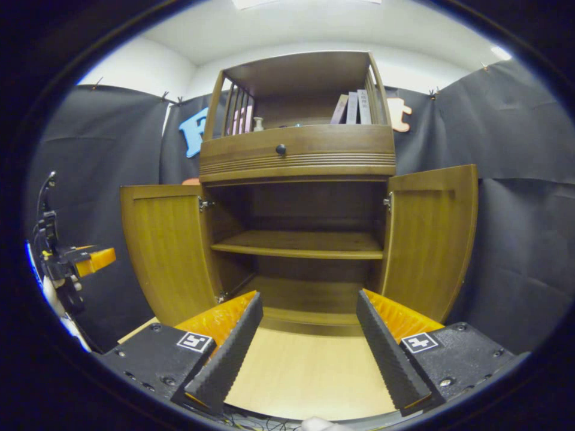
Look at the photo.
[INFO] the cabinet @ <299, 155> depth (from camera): 452 millimetres
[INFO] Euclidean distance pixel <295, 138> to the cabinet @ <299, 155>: 55 millimetres
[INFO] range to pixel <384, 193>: 453 millimetres
